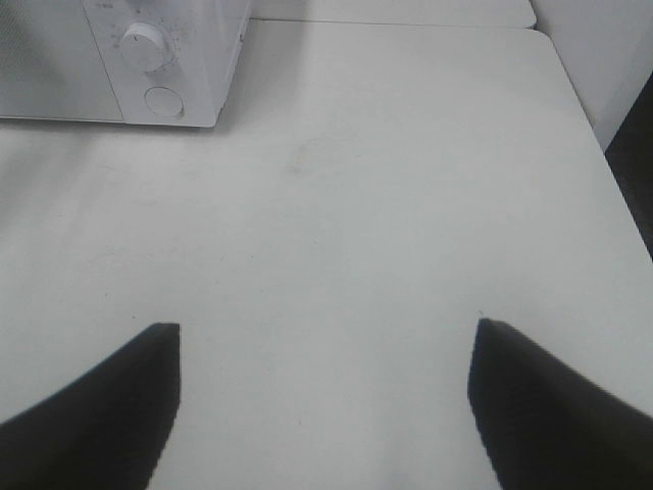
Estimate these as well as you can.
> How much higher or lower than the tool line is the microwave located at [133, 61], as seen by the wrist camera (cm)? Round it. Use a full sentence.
Seen from the wrist camera, the microwave sits off the gripper axis vertically, at 5 centimeters up.
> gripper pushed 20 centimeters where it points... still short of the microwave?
yes
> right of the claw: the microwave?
no
